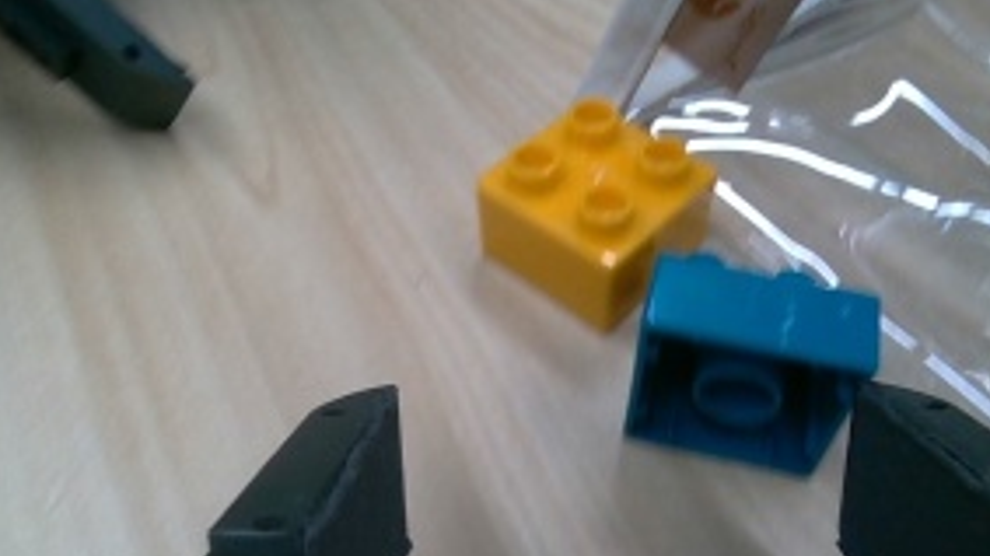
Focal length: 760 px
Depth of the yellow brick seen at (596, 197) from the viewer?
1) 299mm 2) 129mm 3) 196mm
2

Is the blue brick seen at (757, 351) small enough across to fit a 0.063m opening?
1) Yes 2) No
1

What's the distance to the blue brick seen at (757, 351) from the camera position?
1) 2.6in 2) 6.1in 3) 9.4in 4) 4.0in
4

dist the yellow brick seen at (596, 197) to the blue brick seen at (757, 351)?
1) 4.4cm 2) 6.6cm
1

